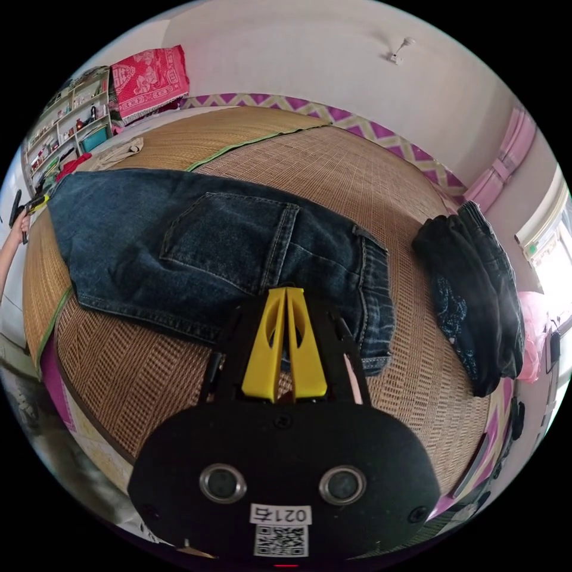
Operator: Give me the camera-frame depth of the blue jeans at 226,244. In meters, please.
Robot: 0.208 m
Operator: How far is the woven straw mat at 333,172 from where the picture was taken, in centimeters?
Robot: 47.9 cm
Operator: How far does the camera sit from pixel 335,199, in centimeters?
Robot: 38.4 cm
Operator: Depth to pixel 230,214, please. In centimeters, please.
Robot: 22.5 cm
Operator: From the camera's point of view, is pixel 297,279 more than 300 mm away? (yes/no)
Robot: No
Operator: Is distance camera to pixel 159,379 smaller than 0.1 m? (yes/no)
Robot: No
